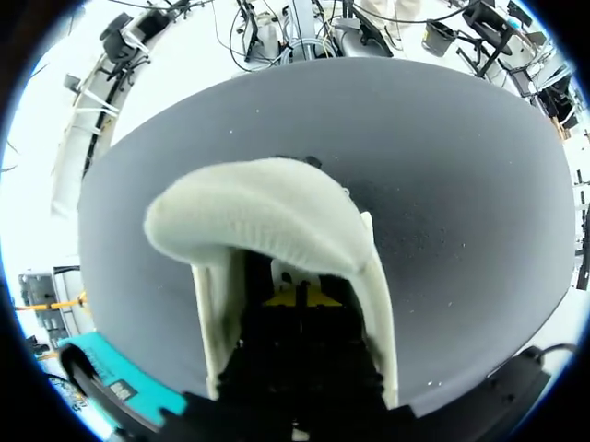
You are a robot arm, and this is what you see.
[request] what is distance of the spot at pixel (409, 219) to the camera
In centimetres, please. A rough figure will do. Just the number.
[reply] 13
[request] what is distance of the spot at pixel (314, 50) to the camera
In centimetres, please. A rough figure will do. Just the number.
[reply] 69
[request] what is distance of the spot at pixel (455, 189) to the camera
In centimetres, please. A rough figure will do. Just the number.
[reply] 12
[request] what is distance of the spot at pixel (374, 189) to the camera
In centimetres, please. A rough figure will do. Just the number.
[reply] 13
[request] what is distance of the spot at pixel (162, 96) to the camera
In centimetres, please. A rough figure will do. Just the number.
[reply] 118
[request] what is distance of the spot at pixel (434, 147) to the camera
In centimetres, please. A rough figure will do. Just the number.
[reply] 13
